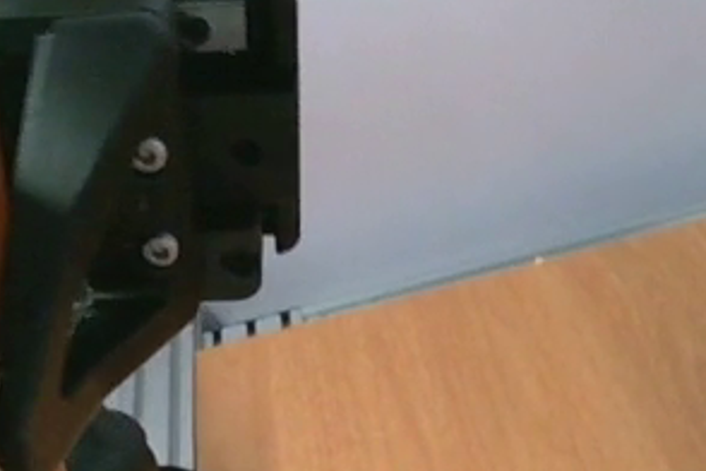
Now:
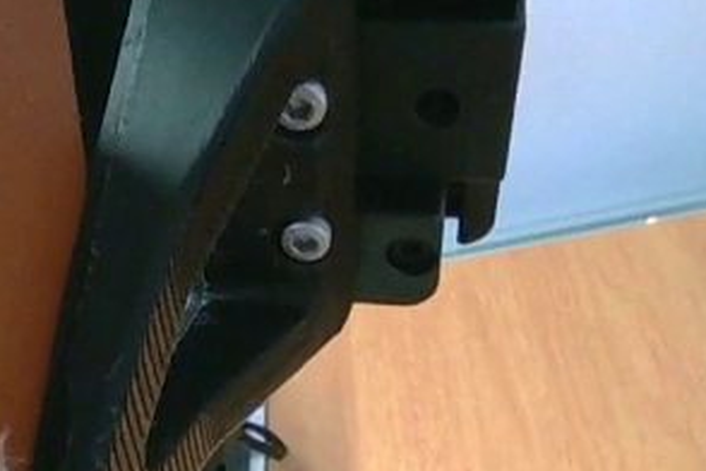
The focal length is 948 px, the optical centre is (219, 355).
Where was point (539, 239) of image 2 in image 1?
[437, 284]
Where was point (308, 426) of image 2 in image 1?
[233, 467]
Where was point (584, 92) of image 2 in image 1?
[467, 148]
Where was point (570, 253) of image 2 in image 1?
[465, 294]
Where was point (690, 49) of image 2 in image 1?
[557, 105]
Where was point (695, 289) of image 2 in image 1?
[575, 319]
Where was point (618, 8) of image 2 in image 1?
[488, 73]
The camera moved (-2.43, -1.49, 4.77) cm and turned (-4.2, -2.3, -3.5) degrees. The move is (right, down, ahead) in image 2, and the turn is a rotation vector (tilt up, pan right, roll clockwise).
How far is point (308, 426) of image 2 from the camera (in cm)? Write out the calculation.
Same point in image 1: (233, 467)
Lens distortion: small
With the camera's turn undone = (233, 467) rotated by (4.2, 2.3, 3.5) degrees = (266, 399)
Shift in x = 266 - 308 = -42 px
Pixels from centre = 266 - 219 = 47 px
Depth = (focal length * move right - pixels from centre * move ahead) / shift = (948 * (-2.43) - 47 * 4.77) / (-42) = (-2303.64 - 224.19) / (-42) = -2527.83 / (-42) = 60.2 cm
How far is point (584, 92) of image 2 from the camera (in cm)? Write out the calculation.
Same point in image 1: (467, 148)
Lens distortion: small
With the camera's turn undone = (467, 148) rotated by (4.2, 2.3, 3.5) degrees = (528, 88)
Shift in x = 528 - 584 = -56 px
Pixels from centre = 528 - 219 = 309 px
Depth = (focal length * move right - pixels from centre * move ahead) / shift = (948 * (-2.43) - 309 * 4.77) / (-56) = (-2303.64 - 1473.93) / (-56) = -3777.57 / (-56) = 67.5 cm
